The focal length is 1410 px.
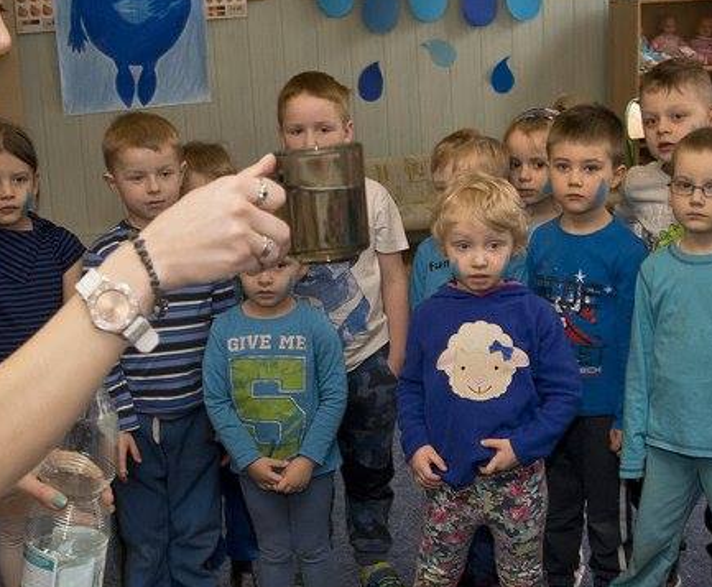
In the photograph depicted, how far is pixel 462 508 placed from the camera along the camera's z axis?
3.03 metres

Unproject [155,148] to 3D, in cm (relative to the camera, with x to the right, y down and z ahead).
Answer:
(-49, -35, 343)

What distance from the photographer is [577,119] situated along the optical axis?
3404 mm

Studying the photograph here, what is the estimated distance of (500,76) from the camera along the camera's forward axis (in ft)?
23.3

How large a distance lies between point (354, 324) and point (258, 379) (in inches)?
16.7

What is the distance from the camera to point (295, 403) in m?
3.26

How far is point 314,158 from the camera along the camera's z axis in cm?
141

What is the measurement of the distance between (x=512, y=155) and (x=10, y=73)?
3367 millimetres

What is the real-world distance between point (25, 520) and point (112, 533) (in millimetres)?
672

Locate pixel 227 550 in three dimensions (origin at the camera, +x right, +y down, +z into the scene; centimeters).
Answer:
(-34, 68, 374)

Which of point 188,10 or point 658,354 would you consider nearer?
point 658,354

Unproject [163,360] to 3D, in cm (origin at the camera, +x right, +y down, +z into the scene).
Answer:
(-45, 16, 335)

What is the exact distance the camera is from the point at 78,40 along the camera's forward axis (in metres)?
6.63

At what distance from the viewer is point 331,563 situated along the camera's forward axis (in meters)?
3.37

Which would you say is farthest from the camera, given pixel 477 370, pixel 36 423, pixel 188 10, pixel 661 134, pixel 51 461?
pixel 188 10

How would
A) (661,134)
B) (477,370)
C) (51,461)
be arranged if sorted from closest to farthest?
(51,461), (477,370), (661,134)

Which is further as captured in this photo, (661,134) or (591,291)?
(661,134)

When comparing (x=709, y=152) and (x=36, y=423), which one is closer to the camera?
(x=36, y=423)

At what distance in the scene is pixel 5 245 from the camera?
3.51m

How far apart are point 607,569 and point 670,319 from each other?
74 centimetres

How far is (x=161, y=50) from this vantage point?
266 inches

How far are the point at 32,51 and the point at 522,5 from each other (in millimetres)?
2374

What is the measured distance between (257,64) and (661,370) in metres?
4.08
